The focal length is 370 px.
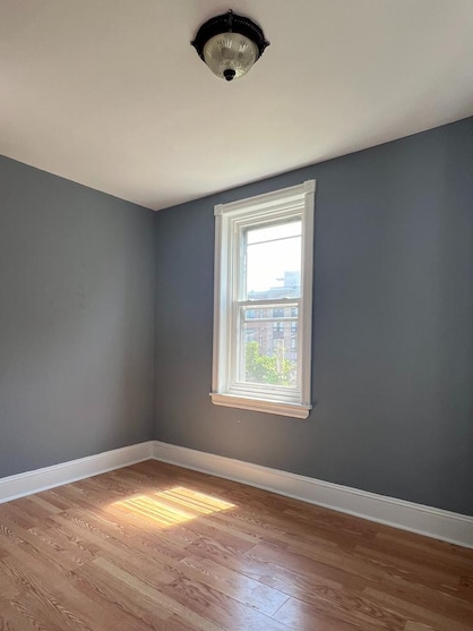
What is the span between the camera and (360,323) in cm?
279

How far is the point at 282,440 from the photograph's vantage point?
303 centimetres

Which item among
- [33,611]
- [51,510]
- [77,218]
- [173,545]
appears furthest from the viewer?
[77,218]

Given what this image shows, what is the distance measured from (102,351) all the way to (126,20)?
100 inches

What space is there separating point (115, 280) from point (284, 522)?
8.64ft

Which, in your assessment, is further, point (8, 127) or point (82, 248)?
point (82, 248)

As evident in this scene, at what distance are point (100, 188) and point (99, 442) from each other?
2408 mm

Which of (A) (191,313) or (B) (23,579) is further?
(A) (191,313)

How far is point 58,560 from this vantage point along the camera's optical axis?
188 cm

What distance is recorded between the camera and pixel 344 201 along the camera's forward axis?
9.62ft

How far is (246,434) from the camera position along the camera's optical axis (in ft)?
10.6

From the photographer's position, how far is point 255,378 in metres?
3.42

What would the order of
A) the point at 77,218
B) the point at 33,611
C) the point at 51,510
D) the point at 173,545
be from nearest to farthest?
the point at 33,611
the point at 173,545
the point at 51,510
the point at 77,218

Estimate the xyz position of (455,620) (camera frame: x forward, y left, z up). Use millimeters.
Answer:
(1620, -1000, -1407)

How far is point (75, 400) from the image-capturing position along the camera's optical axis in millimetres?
3195

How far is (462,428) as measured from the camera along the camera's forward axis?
2.36 metres

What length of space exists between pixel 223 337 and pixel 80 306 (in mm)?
1356

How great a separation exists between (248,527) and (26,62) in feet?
9.79

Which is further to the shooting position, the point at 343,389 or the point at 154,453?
the point at 154,453

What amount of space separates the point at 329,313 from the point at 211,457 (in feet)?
5.75

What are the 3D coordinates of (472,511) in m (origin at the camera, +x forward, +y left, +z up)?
(2.28, -1.47, -1.24)

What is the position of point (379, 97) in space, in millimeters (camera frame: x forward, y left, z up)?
(2279, -807, 1220)

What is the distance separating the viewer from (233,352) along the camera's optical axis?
3.54m
